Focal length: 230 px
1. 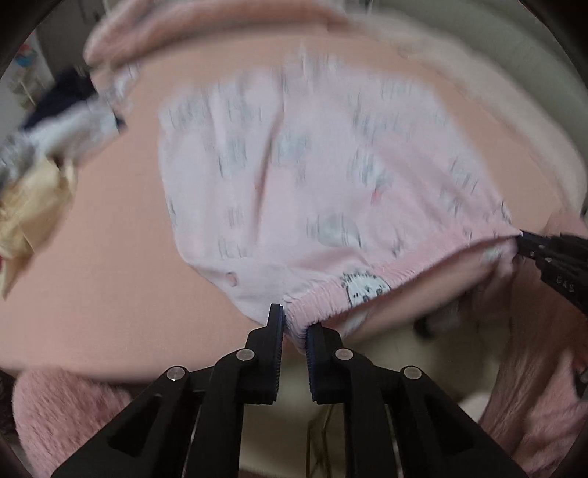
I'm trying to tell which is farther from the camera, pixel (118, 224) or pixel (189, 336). Pixel (118, 224) is further away.
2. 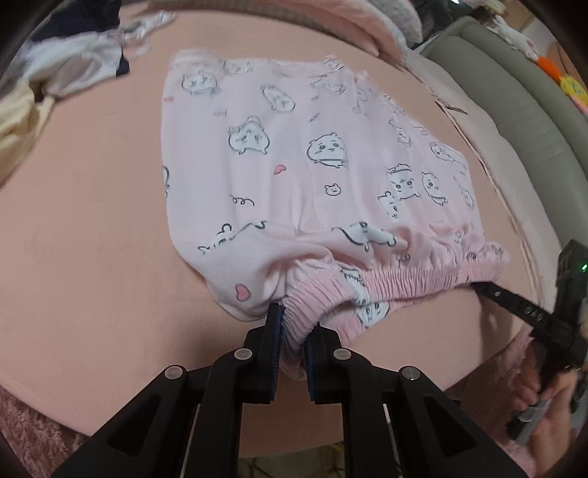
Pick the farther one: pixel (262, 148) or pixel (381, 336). Pixel (262, 148) lies farther out.
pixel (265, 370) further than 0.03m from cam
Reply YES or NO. YES
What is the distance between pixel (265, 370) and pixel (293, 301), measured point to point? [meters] That's roughly 0.047m.
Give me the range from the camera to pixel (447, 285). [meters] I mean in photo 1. The depth is 0.134m.
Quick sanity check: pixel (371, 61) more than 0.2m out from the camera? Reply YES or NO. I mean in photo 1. YES
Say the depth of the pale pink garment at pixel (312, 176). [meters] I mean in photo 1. Close to 0.149m.
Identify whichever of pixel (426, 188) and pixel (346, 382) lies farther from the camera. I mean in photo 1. Pixel (426, 188), by depth.
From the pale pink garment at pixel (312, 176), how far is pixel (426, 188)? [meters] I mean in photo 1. Somewhere around 0.091m.
